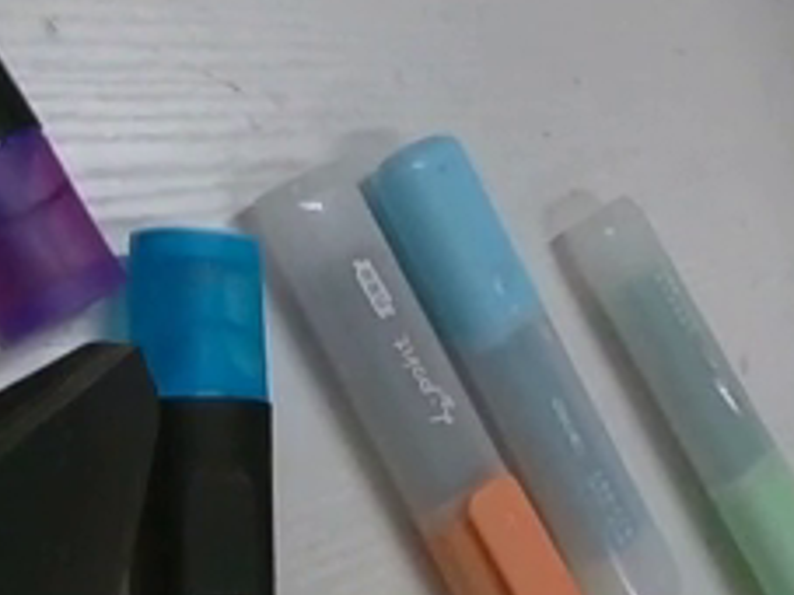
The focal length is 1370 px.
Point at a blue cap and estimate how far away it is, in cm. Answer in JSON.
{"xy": [194, 278], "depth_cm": 25.0}
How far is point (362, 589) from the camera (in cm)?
27.1
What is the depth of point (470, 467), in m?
0.279
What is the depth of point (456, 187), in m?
0.295
